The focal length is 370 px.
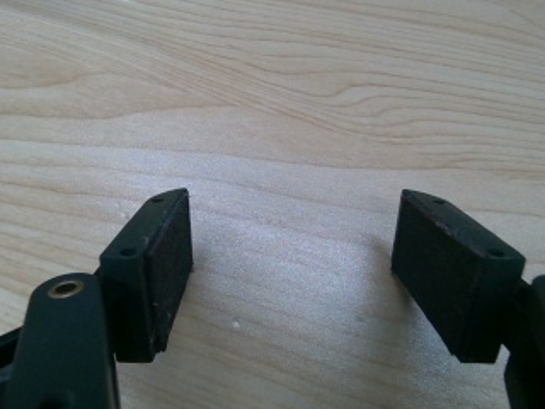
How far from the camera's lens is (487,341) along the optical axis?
0.234ft

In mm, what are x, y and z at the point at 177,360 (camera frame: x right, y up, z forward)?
(-25, -41, 96)

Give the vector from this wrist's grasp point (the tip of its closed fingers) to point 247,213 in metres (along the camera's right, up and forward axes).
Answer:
(-0.014, 0.003, 0.005)

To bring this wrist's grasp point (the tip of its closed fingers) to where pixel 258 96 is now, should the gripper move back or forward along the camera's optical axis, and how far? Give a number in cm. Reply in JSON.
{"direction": "forward", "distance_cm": 3.0}

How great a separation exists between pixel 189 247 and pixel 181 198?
23 mm

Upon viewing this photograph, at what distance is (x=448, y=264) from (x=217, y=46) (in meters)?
0.13

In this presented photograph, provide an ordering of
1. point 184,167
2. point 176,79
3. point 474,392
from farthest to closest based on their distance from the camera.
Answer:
point 176,79 > point 184,167 > point 474,392

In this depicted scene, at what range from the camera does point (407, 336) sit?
0.10m

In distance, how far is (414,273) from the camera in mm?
87

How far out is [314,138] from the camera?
0.13 m

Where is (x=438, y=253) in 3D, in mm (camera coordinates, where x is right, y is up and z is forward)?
(35, -10, 78)

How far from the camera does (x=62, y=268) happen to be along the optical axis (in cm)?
10.6

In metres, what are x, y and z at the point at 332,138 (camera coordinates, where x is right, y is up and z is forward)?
(0.022, 0.024, 0.134)

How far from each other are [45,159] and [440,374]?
0.454ft

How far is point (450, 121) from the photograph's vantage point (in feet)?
0.46

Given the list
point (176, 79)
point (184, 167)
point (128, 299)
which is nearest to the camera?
point (128, 299)

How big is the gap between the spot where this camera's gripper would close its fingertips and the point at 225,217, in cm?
2.1

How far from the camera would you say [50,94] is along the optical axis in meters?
0.14

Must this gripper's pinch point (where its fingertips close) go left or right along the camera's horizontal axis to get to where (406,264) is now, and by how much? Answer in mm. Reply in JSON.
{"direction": "right", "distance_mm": 28}

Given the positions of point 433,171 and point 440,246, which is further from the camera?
point 433,171

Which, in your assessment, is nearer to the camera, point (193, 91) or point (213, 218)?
point (213, 218)

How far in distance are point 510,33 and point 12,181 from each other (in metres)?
0.21

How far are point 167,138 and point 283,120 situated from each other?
4.2 cm

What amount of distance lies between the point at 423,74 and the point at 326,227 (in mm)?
83

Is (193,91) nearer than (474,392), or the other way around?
(474,392)

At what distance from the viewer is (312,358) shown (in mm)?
98

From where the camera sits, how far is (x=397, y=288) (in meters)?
0.11
